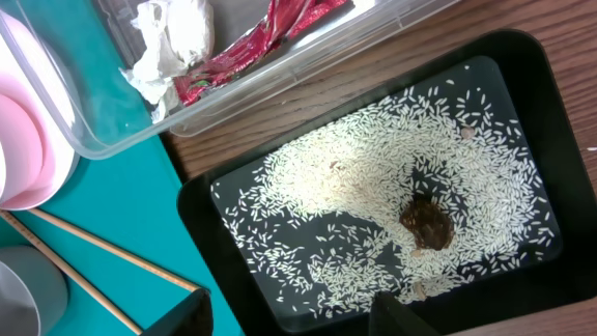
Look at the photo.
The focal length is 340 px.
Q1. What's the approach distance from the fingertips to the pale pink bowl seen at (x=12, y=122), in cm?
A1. 21.3 cm

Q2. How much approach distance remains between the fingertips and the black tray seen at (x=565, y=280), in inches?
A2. 5.0 in

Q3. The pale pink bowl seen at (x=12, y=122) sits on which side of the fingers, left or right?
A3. Left

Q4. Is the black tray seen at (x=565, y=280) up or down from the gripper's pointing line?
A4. Down

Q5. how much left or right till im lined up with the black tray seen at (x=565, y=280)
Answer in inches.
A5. 8.1 in to the right

